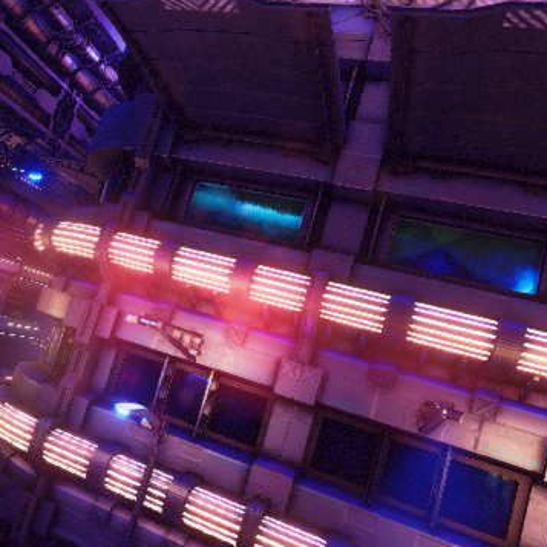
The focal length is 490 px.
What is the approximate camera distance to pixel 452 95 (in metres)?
8.66

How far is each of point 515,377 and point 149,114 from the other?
997 centimetres

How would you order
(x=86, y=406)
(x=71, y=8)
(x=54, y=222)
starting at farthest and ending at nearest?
(x=71, y=8) → (x=54, y=222) → (x=86, y=406)

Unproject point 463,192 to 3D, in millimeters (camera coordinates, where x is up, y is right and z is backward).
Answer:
(1640, 3799, -10581)

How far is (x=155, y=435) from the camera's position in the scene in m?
10.6

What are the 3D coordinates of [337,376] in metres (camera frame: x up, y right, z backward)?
(-2.12, 1.26, -10.21)

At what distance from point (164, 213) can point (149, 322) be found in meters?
4.42

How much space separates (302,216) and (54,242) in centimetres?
617

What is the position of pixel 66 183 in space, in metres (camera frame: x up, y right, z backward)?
(8.97, -20.74, -47.07)

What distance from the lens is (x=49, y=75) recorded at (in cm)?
1976

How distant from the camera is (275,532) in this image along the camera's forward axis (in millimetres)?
8985

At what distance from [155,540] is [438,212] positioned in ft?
30.5

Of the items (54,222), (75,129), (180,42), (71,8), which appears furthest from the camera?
(75,129)

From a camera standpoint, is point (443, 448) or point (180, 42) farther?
point (443, 448)

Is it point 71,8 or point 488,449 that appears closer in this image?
point 488,449

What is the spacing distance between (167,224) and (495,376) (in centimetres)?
766

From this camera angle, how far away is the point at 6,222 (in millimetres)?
25935

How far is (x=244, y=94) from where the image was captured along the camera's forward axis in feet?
33.5

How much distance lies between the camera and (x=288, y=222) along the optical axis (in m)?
11.9

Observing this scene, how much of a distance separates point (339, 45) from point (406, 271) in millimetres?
5560

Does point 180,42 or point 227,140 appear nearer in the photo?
point 180,42

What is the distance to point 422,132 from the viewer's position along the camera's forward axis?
9936 millimetres

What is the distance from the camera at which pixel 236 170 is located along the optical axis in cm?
1191
